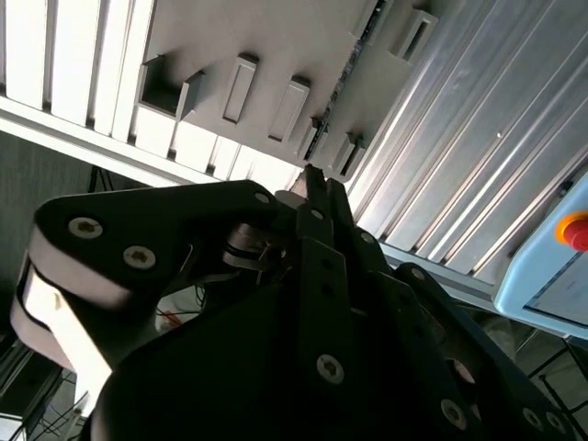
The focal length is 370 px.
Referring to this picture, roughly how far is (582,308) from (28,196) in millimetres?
1668

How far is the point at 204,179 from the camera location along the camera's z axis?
37.4 cm

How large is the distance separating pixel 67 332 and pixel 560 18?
37.7cm

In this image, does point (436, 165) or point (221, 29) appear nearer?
point (221, 29)

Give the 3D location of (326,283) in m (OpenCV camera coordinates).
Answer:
(0.008, 0.016, 0.088)

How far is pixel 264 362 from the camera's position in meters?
0.070

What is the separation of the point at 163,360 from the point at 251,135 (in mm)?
294

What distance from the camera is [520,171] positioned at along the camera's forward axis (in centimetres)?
35.3

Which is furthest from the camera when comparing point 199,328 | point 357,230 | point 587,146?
point 587,146

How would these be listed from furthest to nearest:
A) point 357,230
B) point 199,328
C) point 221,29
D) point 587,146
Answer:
1. point 587,146
2. point 221,29
3. point 357,230
4. point 199,328

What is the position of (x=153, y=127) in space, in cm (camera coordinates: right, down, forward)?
(-13.2, -8.6, 34.4)

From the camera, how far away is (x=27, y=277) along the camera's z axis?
3.11 inches

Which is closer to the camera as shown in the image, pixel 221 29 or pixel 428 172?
pixel 221 29

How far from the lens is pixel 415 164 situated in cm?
35.4

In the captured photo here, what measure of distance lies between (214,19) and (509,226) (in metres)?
0.353

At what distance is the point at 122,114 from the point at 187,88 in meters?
0.098

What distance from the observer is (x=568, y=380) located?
5.660 ft

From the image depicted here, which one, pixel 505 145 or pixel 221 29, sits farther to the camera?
pixel 505 145

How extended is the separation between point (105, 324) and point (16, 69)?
0.358m

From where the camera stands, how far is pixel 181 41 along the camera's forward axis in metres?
0.297

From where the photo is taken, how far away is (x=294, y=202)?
5.24 inches

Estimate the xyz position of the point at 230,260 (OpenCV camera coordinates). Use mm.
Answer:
(-19, 13, 111)

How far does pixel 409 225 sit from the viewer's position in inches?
15.48
